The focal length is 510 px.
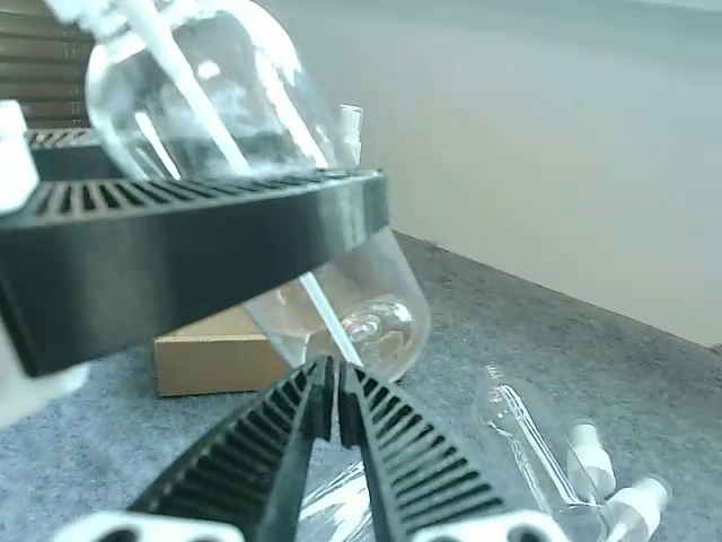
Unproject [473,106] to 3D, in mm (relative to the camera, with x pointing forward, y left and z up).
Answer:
(454, -89, 147)

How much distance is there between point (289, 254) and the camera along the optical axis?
0.080m

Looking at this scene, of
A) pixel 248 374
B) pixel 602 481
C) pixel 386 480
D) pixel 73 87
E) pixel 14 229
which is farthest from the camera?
pixel 73 87

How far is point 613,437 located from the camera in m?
0.310

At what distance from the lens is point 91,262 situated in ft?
0.212

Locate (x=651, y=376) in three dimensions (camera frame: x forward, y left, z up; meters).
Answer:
(0.366, -0.199, -0.075)

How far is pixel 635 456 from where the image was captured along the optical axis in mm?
298

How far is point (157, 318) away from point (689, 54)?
1.350 feet

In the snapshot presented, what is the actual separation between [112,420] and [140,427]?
0.016m

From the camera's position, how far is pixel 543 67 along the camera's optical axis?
41.2cm

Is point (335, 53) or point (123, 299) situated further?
point (335, 53)

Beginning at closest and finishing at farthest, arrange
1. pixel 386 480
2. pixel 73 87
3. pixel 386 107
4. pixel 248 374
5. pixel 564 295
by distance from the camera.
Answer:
1. pixel 386 480
2. pixel 248 374
3. pixel 564 295
4. pixel 386 107
5. pixel 73 87

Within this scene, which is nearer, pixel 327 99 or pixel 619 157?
pixel 619 157

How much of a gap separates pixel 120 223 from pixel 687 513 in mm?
311

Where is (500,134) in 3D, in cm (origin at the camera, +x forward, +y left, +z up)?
(44.7, -11.1, 12.0)

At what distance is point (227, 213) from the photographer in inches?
2.89

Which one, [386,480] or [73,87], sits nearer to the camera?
[386,480]

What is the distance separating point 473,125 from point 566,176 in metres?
0.094

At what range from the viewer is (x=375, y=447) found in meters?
0.098

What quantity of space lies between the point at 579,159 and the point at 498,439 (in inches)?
9.63

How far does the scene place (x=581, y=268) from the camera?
445 millimetres

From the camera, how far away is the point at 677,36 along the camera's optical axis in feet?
1.167

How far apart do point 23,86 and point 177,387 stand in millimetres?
477
